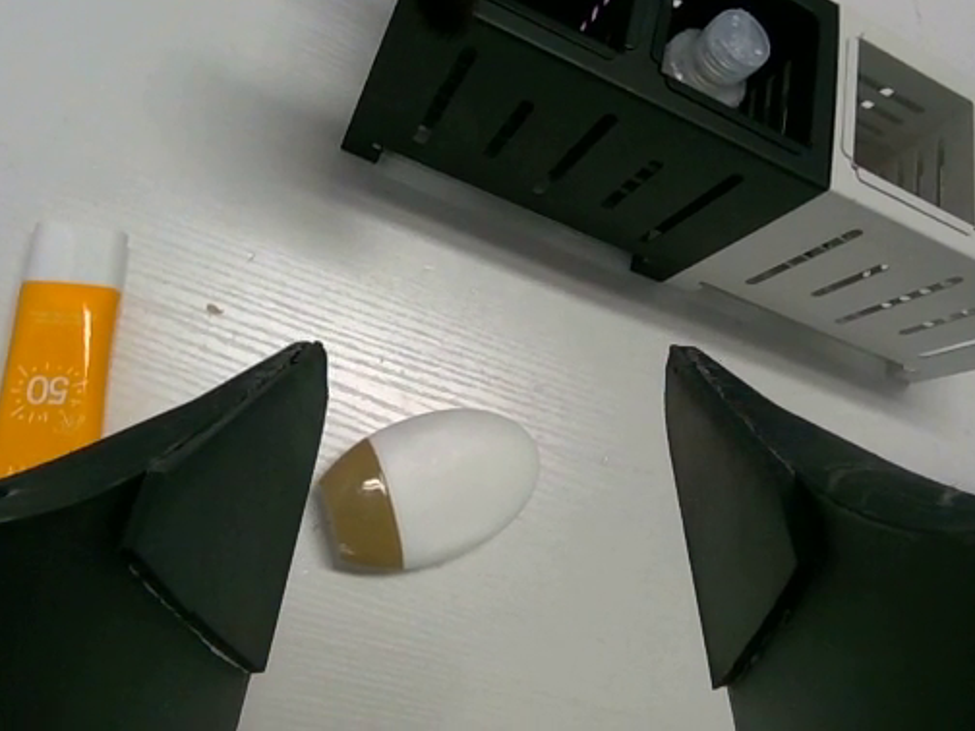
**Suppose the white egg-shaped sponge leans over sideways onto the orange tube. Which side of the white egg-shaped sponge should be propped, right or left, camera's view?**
Left

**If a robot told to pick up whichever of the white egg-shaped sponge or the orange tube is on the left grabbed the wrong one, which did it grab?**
The white egg-shaped sponge

